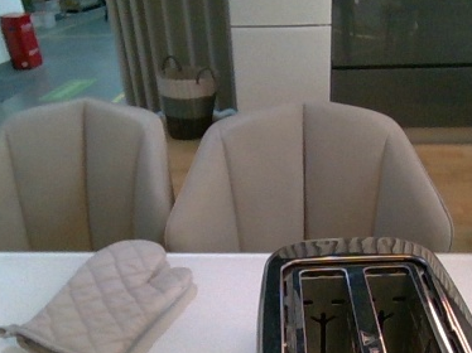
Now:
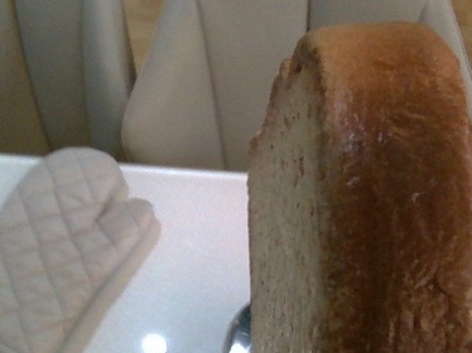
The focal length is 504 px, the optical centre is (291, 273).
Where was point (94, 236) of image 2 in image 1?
[146, 288]
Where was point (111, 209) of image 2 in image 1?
[159, 274]
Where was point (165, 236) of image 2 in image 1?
[201, 294]
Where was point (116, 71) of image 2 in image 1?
[161, 195]
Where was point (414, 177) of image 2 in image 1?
moved
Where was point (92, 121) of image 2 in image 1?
[138, 237]
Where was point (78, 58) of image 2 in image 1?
[131, 192]
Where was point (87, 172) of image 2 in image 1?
[140, 252]
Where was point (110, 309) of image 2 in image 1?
[158, 339]
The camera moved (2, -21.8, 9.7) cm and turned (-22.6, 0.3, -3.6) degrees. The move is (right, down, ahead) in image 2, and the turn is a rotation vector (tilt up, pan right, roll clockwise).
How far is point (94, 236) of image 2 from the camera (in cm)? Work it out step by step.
Same point in image 1: (146, 288)
Lens distortion: small
Without the rotation = (146, 288) rotated by (22.6, -0.3, 3.6) degrees = (138, 70)
Parallax in y = 70 − 236 = -166 px
Pixels from centre = 70 − 273 = -203 px
Depth = (focal length × move down − pixels from centre × move ahead) ÷ parallax = (504 × (-21.8) − (-203) × 9.7) ÷ (-166) = (-10987.2 − (-1969.1)) ÷ (-166) = -9018.1 ÷ (-166) = 54.3 cm
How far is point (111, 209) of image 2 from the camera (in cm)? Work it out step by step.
Same point in image 1: (159, 274)
Lens distortion: small
Without the rotation = (159, 274) rotated by (22.6, -0.3, 3.6) degrees = (152, 55)
Parallax in y = 55 − 209 = -154 px
Pixels from centre = 55 − 273 = -218 px
Depth = (focal length × move down − pixels from centre × move ahead) ÷ parallax = (504 × (-21.8) − (-218) × 9.7) ÷ (-154) = (-10987.2 − (-2114.6)) ÷ (-154) = -8872.6 ÷ (-154) = 57.6 cm
